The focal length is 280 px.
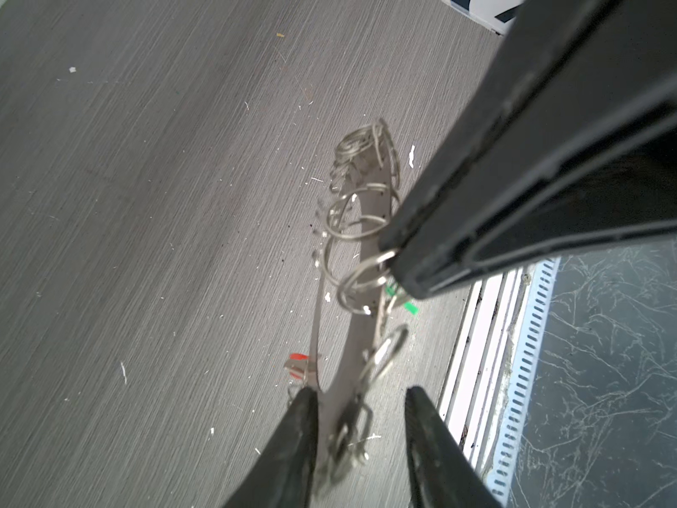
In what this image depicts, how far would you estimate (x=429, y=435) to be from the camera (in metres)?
0.075

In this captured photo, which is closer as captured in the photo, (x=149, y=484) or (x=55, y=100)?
(x=149, y=484)

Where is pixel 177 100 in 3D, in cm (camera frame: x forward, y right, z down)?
(39.2, -21.5, -19.3)

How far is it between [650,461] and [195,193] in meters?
0.757

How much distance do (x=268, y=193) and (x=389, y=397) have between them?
301mm

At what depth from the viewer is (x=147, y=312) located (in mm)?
356

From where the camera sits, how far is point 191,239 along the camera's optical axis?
1.221 ft

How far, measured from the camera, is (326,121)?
0.415 meters

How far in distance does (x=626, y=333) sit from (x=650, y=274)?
0.114 metres

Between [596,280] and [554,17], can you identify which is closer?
[554,17]

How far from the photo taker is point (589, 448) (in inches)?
15.66

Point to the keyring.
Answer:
(349, 347)

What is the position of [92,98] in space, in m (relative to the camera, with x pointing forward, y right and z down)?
(0.379, -0.312, -0.186)

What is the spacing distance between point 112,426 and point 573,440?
596mm

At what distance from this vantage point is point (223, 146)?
392mm

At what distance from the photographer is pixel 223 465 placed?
0.346 meters

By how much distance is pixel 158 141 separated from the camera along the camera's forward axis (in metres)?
0.382

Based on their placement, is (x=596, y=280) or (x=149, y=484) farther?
(x=596, y=280)
